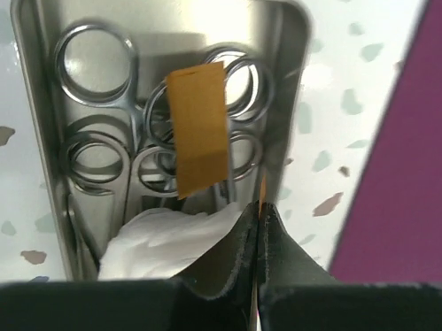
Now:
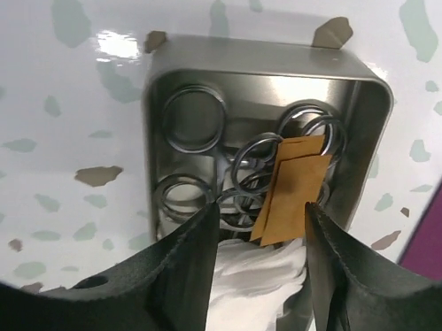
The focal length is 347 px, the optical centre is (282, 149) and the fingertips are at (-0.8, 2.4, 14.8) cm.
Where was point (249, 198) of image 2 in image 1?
[173, 157]
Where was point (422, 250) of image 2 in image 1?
[365, 213]
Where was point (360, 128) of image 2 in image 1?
[284, 69]
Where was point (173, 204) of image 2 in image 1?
[82, 170]
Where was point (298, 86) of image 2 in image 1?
[213, 19]
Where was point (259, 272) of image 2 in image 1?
[191, 239]
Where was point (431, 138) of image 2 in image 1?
[362, 87]
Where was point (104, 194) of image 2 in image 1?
out of view
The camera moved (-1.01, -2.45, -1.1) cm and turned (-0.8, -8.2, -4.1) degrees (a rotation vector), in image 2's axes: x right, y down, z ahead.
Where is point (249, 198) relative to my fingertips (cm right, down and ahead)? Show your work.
Match in image 1: (173, 157)
Lens distortion: small
Corrected for the turn = (173, 157) rotated by (0.8, 8.2, 4.1) degrees = (225, 146)
Shift in y = 146 - 198 = -52 px
Pixels from centre = 146 - 149 = -3 px
Depth = (focal length · move down - pixels from centre · move ahead) / shift = (347 · (-2.45) - (-3) · (-1.1)) / (-52) = (-850.15 - 3.3) / (-52) = -853.45 / (-52) = 16.4 cm
Right of the camera = (x - centre x) · depth / focal length = (249 - 282) · 16.4 / 347 = -1.6 cm
Down from the camera = (y - centre y) · depth / focal length = (198 - 149) · 16.4 / 347 = 2.3 cm
From the fingertips = (right, down, depth) - fingertips = (-1.6, 2.3, 16.4) - (-0.8, 2.4, 14.8) = (-0.8, -0.1, 1.6) cm
Between the fingers? maybe
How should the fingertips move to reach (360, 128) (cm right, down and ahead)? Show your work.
Match in image 1: (284, 69)
Lens distortion: small
Corrected for the turn = (284, 69) rotated by (0.8, 8.2, 4.1) degrees = (340, 65)
Shift in y = 65 - 128 = -63 px
Pixels from centre = 65 - 149 = -84 px
Depth = (focal length · move down - pixels from centre · move ahead) / shift = (347 · (-2.45) - (-84) · (-1.1)) / (-63) = (-850.15 - 92.4) / (-63) = -942.55 / (-63) = 15.0 cm
Right of the camera = (x - centre x) · depth / focal length = (360 - 282) · 15.0 / 347 = 3.4 cm
Down from the camera = (y - centre y) · depth / focal length = (128 - 149) · 15.0 / 347 = -0.9 cm
From the fingertips = (right, down, depth) - fingertips = (3.4, -0.9, 15.0) - (-0.8, 2.4, 14.8) = (4.2, -3.3, 0.2) cm
Between the fingers? no
